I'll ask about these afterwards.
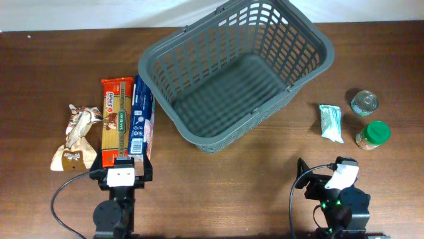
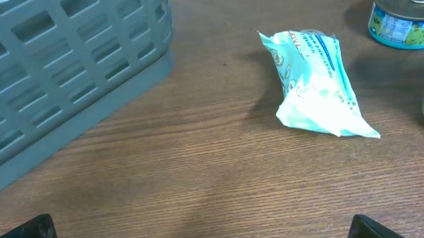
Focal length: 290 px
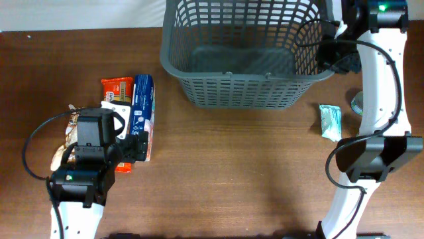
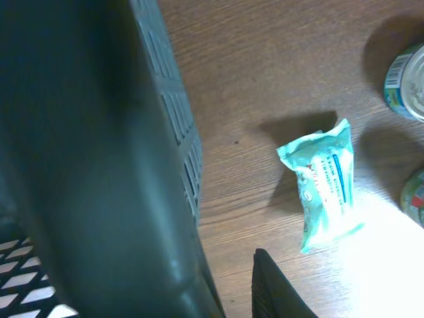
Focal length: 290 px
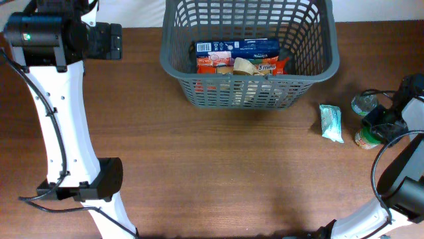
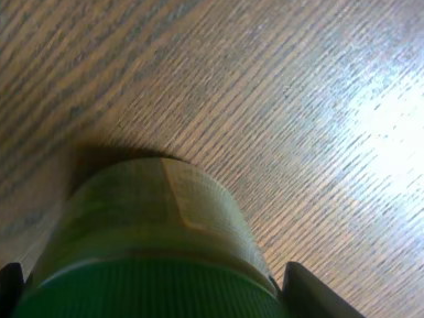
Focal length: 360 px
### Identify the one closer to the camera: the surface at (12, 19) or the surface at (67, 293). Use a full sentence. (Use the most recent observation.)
Of the surface at (12, 19) and the surface at (67, 293), the lower depth value goes to the surface at (67, 293).

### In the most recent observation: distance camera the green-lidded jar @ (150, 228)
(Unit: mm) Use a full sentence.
The distance between the camera and the green-lidded jar @ (150, 228) comes out to 70 mm.

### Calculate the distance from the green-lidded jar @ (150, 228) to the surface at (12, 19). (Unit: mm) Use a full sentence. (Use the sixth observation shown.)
The 3D distance between the green-lidded jar @ (150, 228) and the surface at (12, 19) comes to 82 mm.

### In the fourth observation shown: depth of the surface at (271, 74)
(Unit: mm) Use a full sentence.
The surface at (271, 74) appears at a camera distance of 287 mm.

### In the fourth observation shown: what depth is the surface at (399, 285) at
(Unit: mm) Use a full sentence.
The depth of the surface at (399, 285) is 334 mm.

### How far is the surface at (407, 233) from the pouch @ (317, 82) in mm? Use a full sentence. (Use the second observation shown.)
Going straight from the surface at (407, 233) to the pouch @ (317, 82) covers 116 mm.

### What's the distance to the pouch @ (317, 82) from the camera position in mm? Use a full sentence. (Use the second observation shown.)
The pouch @ (317, 82) sits 214 mm from the camera.

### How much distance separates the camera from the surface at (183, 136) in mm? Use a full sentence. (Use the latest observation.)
The surface at (183, 136) has a depth from the camera of 123 mm.

